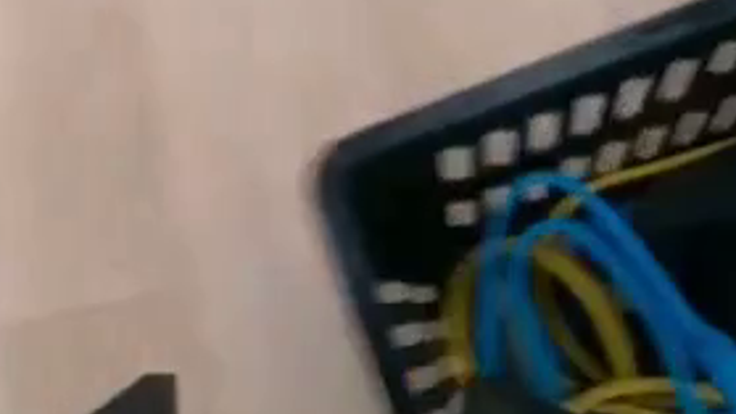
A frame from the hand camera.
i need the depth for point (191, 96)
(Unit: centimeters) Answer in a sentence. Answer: Point (191, 96) lies at roughly 18.3 cm from the camera.
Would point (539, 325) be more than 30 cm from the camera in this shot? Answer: No.
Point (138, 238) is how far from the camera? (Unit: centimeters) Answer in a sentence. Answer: Along the camera's viewing axis, point (138, 238) is 17.8 cm out.
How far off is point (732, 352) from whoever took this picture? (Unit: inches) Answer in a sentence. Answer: Point (732, 352) sits 5.4 in from the camera.
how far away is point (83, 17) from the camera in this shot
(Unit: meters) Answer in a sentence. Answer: Point (83, 17) is at a depth of 0.188 m.
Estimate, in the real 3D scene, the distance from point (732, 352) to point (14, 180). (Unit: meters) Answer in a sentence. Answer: A straight line from point (732, 352) to point (14, 180) would be 0.143 m long.
